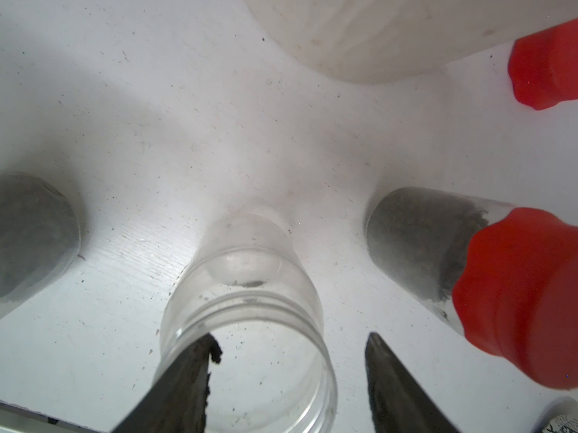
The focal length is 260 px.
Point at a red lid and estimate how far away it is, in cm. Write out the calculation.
Pixel: (551, 290)
Edge pixels: (523, 371), (575, 227)
Size in the image = √((575 − 523)² + (371 − 227)²) = 153 px
Physical size ≈ 5.7 cm
Depth = focal length × physical size / size in the image = 260 × 5.7 / 153 = 9.7 cm
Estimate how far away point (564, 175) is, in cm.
25.6
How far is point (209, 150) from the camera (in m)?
0.188
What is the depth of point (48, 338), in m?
0.187
